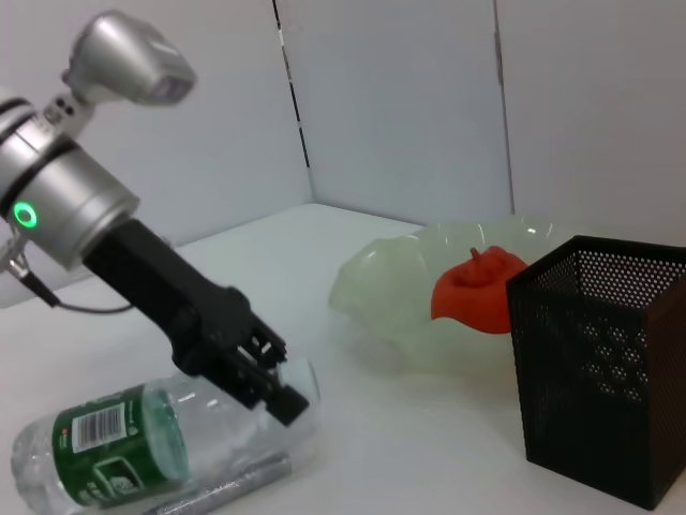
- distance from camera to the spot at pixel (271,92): 93.1 centimeters
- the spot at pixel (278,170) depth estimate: 96.5 centimeters
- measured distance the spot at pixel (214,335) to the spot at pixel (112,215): 8.5 centimeters
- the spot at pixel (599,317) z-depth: 29.8 centimeters
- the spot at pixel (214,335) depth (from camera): 34.3 centimeters
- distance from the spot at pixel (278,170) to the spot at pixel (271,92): 11.1 centimeters
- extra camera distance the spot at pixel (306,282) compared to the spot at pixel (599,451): 36.1 centimeters
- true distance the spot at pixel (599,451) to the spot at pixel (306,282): 40.6 centimeters
